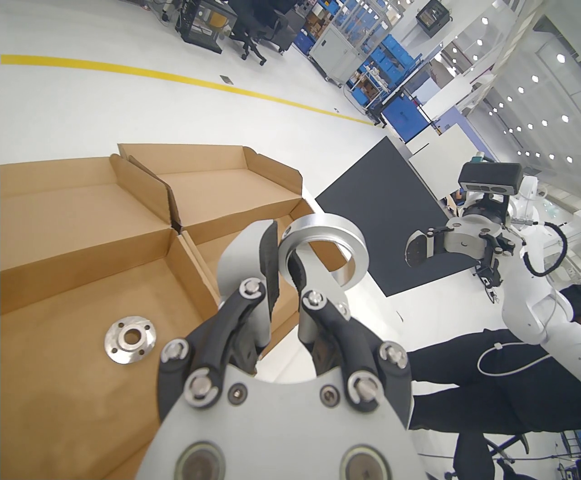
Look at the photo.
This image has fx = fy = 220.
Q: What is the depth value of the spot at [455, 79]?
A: Estimated at 5.26 m.
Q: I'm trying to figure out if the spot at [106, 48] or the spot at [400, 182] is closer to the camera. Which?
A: The spot at [400, 182], it seems.
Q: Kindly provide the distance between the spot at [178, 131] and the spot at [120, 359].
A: 1.67 m
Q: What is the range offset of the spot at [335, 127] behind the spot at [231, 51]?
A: Roughly 1.14 m farther from the camera.
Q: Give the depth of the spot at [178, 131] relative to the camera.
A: Its depth is about 1.52 m.
